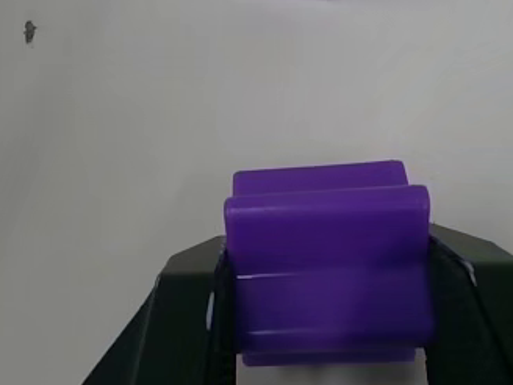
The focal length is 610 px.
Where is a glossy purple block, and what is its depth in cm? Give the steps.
Pixel: (324, 241)
Edges: (233, 266), (425, 260)
Span in the image = sqrt((425 - 233)^2 + (266 - 260)^2) = 192 px
Actual span: about 2.7 cm
Distance from the camera = focal length * actual span / span in the image = 610 * 2.7 / 192 = 8.6 cm
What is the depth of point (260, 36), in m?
0.145
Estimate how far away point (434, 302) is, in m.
0.084
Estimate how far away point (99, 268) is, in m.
0.123
